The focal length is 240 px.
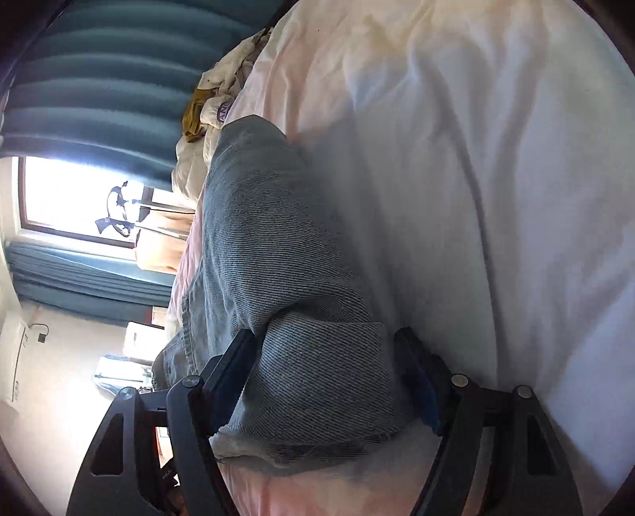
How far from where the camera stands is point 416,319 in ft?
0.309

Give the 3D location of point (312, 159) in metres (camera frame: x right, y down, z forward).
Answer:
(-0.008, -0.080, 0.170)

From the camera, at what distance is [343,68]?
6.05 inches

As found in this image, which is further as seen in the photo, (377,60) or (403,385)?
(377,60)

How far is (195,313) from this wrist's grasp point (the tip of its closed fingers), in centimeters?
22.4

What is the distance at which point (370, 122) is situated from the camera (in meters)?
0.129

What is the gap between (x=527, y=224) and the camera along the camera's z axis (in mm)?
62

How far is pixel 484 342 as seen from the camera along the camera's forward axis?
6.9 cm

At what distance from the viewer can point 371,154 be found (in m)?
0.126

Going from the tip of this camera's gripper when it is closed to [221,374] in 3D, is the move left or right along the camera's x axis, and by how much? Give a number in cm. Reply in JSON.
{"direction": "left", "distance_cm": 3.8}

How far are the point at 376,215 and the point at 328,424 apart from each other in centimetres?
9.7

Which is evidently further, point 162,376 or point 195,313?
point 162,376

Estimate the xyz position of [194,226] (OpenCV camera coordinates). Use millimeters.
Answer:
(-254, -78, 427)

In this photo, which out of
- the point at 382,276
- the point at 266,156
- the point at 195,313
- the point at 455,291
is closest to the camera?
the point at 455,291

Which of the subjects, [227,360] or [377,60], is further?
[377,60]

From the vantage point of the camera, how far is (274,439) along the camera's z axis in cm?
7.0

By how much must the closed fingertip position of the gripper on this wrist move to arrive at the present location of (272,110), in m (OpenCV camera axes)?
(-0.057, -0.208, 0.095)

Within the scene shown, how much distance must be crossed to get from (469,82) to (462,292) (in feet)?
0.338

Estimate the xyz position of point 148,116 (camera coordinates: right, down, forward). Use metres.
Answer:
(-0.951, -0.814, 0.867)

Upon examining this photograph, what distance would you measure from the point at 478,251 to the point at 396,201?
1.87 inches

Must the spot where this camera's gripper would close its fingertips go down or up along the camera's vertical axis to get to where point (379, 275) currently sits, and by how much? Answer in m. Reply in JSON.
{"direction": "up", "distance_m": 0.032}

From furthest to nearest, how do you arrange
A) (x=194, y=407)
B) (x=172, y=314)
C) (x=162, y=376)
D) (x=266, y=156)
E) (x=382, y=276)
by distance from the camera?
(x=172, y=314), (x=162, y=376), (x=266, y=156), (x=382, y=276), (x=194, y=407)

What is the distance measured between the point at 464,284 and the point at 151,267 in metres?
1.475

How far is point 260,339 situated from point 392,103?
14.5cm

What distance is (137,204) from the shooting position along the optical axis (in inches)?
36.50

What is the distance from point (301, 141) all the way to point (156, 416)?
205 mm

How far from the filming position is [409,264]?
101 mm
